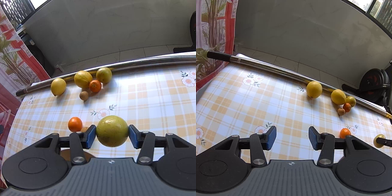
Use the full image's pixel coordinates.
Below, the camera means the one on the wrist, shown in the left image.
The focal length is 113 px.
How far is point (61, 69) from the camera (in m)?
1.448
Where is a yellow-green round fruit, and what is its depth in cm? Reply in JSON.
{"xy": [112, 131], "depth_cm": 12.6}
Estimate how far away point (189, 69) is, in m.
0.262
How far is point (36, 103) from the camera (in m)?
0.409
